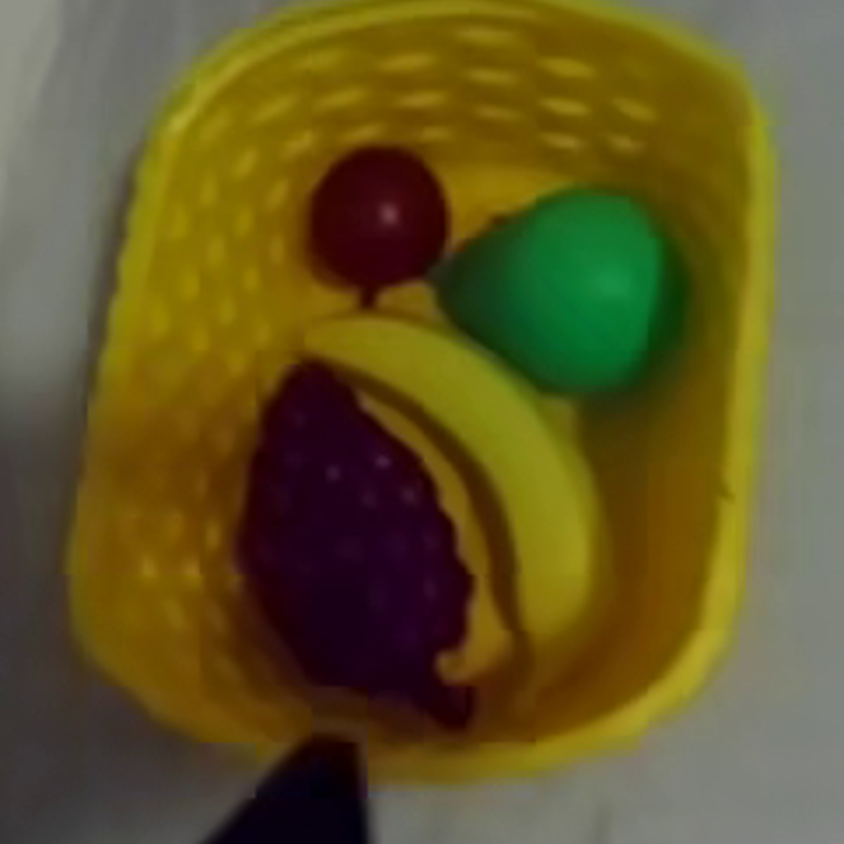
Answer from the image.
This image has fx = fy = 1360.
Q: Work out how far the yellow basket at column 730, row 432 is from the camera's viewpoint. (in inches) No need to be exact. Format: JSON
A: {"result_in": 15}
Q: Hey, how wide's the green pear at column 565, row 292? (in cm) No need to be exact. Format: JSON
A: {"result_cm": 7}
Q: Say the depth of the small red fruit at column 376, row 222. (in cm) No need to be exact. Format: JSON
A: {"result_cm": 44}
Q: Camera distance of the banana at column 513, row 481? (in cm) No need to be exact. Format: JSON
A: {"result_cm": 41}
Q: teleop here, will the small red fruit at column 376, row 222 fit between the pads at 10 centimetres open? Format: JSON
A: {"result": true}
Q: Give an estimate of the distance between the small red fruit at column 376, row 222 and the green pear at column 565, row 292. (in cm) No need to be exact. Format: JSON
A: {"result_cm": 7}
